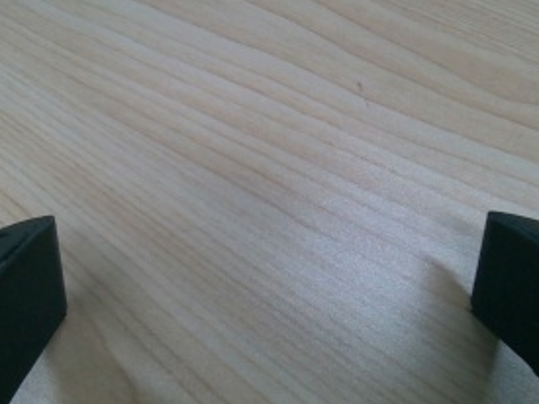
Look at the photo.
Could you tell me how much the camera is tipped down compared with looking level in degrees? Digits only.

63

